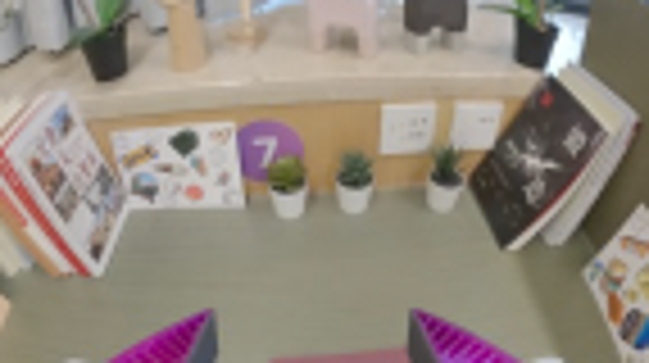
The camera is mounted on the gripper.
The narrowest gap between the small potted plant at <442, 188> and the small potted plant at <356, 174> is 10 centimeters.
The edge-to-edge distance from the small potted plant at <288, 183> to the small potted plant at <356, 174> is 5 centimeters.
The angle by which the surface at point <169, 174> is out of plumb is 10°.
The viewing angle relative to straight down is 50°.
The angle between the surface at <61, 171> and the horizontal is 76°.
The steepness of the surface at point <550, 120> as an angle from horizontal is 64°.
